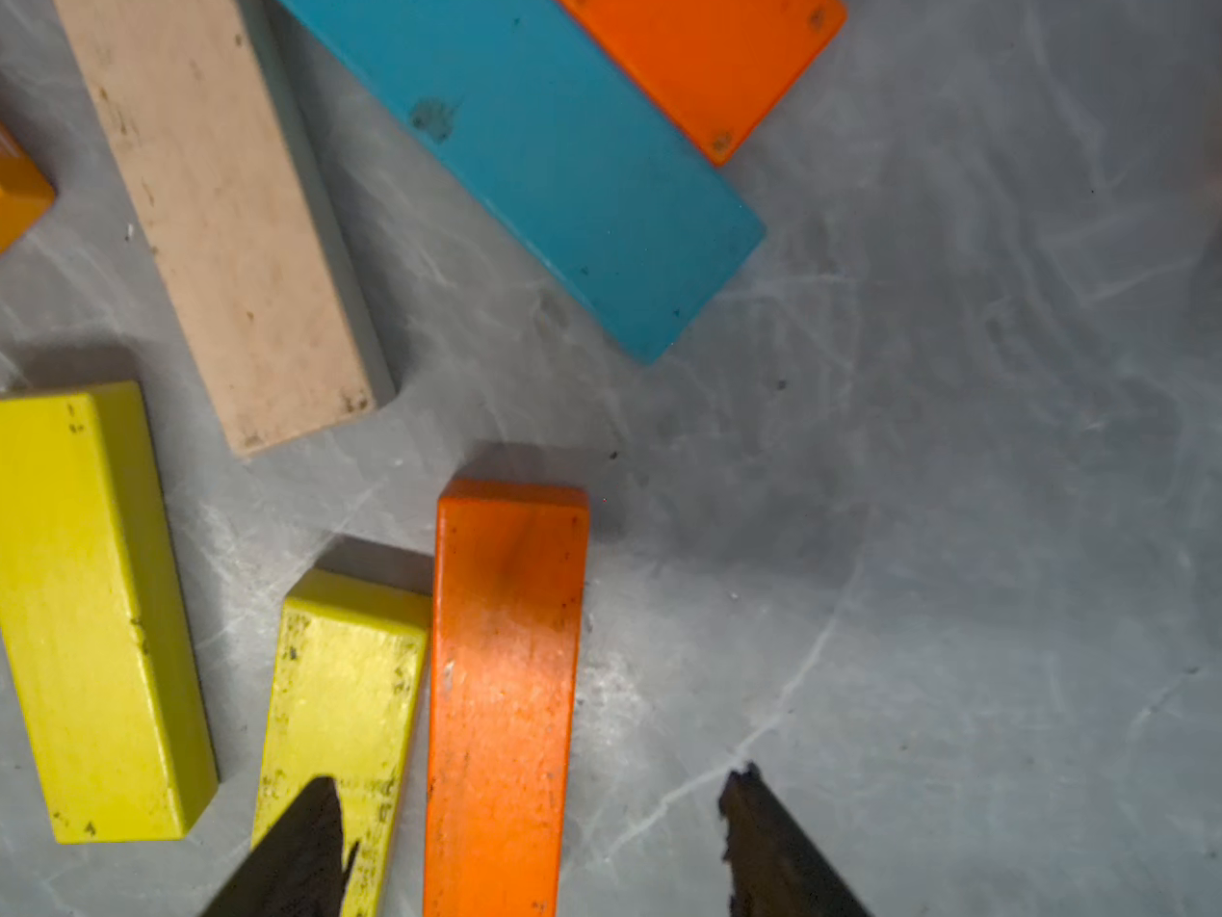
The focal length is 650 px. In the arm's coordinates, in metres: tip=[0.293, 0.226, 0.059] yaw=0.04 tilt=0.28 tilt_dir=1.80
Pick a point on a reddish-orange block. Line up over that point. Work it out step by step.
Reddish-orange block: at (501, 700)
Spot straight below the gripper: (550, 687)
Gap right in the picture ≈ -0.010 m
Gap up in the picture ≈ -0.004 m
Picture right, in the arm's axes = (cos(yaw), sin(yaw)) = (cos(0.04), sin(0.04)) = (0.999, 0.040)
Picture up, in the arm's axes = (-sin(yaw), cos(yaw)) = (-0.040, 0.999)
Move = gap right × picture right + gap up × picture up = -0.010 × (0.999, 0.040) + (-0.004) × (-0.040, 0.999) = (-0.010, -0.004) m
Goal = tip + move = (0.293, 0.226) + (-0.010, -0.004) = (0.283, 0.222) m
Distance to move = √((-0.010)² + (-0.004)²) = 0.011 m
Lined up before the move (within 0.02 m)? 0.011 < 0.02, so yes
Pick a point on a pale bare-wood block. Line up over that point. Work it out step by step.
Pale bare-wood block: at (202, 161)
Spot straight below the gripper: (550, 687)
Gap right in the picture ≈ -0.061 m
Gap up in the picture ≈ 0.091 m
Picture right, in the arm's axes = (cos(yaw), sin(yaw)) = (cos(0.04), sin(0.04)) = (0.999, 0.040)
Picture up, in the arm's axes = (-sin(yaw), cos(yaw)) = (-0.040, 0.999)
Move = gap right × picture right + gap up × picture up = -0.061 × (0.999, 0.040) + 0.091 × (-0.040, 0.999) = (-0.065, 0.088) m
Goal = tip + move = (0.293, 0.226) + (-0.065, 0.088) = (0.228, 0.314) m
Distance to move = √((-0.065)² + 0.088²) = 0.109 m
Lined up before the move (within 0.02 m)? 0.109 ≥ 0.02, so no
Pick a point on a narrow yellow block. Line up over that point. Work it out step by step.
Narrow yellow block: at (347, 671)
Spot straight below the gripper: (550, 687)
Gap right in the picture ≈ -0.041 m
Gap up in the picture ≈ 0.002 m
Picture right, in the arm's axes = (cos(yaw), sin(yaw)) = (cos(0.04), sin(0.04)) = (0.999, 0.040)
Picture up, in the arm's axes = (-sin(yaw), cos(yaw)) = (-0.040, 0.999)
Move = gap right × picture right + gap up × picture up = -0.041 × (0.999, 0.040) + 0.002 × (-0.040, 0.999) = (-0.041, 0.000) m
Goal = tip + move = (0.293, 0.226) + (-0.041, 0.000) = (0.252, 0.226) m
Distance to move = √((-0.041)² + 0.000²) = 0.041 m
Lined up before the move (within 0.02 m)? 0.041 ≥ 0.02, so no
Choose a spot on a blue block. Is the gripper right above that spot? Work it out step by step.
Blue block: at (501, 108)
Spot straight below the gripper: (550, 687)
Gap right in the picture ≈ -0.009 m
Gap up in the picture ≈ 0.098 m
Picture right, in the arm's axes = (cos(yaw), sin(yaw)) = (cos(0.04), sin(0.04)) = (0.999, 0.040)
Picture up, in the arm's axes = (-sin(yaw), cos(yaw)) = (-0.040, 0.999)
Move = gap right × picture right + gap up × picture up = -0.009 × (0.999, 0.040) + 0.098 × (-0.040, 0.999) = (-0.013, 0.098) m
Goal = tip + move = (0.293, 0.226) + (-0.013, 0.098) = (0.280, 0.324) m
Distance to move = √((-0.013)² + 0.098²) = 0.099 m
Lined up (within 0.02 m)? 0.099 ≥ 0.02, so no
